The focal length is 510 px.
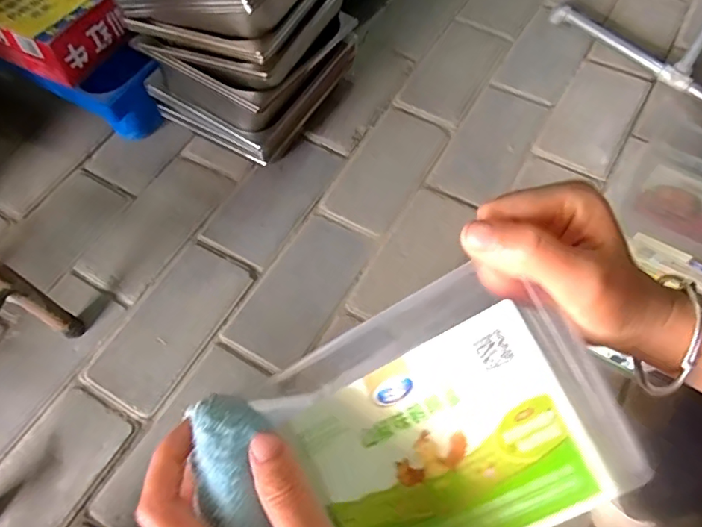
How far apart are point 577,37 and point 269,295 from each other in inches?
35.28

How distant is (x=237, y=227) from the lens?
952 millimetres

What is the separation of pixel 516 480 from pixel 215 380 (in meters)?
0.67

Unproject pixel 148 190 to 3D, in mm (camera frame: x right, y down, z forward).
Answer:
(-390, -140, 1005)

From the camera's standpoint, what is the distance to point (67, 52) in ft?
2.94

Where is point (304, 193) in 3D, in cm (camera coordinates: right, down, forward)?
(-8.9, -13.3, 98.5)

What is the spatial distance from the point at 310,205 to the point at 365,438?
0.75 meters

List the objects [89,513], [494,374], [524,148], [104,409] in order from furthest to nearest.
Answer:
[524,148], [104,409], [89,513], [494,374]

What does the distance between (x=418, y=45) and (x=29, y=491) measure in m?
1.10

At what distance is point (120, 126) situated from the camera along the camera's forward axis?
3.264 ft

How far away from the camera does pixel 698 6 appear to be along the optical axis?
3.918 ft

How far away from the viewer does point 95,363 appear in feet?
2.77

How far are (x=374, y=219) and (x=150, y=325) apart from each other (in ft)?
1.43

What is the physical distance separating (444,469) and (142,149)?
3.257ft

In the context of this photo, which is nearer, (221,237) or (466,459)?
(466,459)

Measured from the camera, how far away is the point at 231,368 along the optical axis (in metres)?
0.83

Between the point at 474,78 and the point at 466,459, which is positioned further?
the point at 474,78

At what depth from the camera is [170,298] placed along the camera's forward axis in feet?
2.91

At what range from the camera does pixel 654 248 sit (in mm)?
538

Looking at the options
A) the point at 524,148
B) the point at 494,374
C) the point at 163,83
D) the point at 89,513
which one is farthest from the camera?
the point at 524,148

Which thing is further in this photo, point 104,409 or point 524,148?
point 524,148

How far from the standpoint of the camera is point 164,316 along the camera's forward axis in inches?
34.36

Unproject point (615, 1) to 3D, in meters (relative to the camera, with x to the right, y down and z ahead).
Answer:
(0.657, -0.649, 1.272)
